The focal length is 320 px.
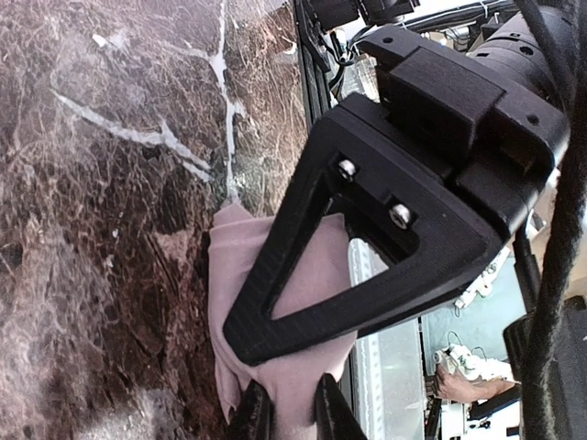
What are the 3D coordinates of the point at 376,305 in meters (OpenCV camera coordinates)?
(0.023, 0.021, 0.075)

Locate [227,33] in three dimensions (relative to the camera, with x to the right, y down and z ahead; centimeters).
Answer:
(-3.6, -11.6, 16.9)

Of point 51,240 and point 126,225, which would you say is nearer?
point 51,240

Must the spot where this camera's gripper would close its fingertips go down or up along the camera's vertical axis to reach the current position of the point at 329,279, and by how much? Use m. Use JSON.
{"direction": "up", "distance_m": 0.036}

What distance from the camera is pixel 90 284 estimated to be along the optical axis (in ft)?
0.231

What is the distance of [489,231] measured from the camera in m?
0.060

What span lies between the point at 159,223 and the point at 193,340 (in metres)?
0.041

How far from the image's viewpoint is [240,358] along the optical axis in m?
0.086

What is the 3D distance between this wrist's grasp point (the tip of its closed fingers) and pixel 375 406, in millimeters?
207

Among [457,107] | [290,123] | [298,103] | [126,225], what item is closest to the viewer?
[457,107]

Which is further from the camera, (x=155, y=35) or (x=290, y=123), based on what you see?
(x=290, y=123)

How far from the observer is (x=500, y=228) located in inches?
2.47

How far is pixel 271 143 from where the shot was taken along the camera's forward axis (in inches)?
7.37

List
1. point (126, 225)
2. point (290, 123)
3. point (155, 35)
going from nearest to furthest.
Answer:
point (126, 225) < point (155, 35) < point (290, 123)

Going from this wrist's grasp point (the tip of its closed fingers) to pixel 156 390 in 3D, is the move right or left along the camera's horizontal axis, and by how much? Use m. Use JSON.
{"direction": "left", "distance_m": 0.041}

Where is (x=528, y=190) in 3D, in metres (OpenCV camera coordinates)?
(0.060, -0.008, 0.061)

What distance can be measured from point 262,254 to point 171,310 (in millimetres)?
35

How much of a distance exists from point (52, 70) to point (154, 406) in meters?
0.104

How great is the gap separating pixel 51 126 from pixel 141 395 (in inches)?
3.12

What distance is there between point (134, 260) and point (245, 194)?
2.83 inches

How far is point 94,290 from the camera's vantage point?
0.071m

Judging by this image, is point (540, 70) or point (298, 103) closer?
point (540, 70)

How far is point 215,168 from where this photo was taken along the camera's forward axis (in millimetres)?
132

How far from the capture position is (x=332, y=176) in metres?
0.093

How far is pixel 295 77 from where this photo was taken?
0.871 feet

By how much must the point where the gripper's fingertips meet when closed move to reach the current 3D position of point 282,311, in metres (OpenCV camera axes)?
(-0.003, -0.027, -0.001)

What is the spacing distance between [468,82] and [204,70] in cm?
12.2
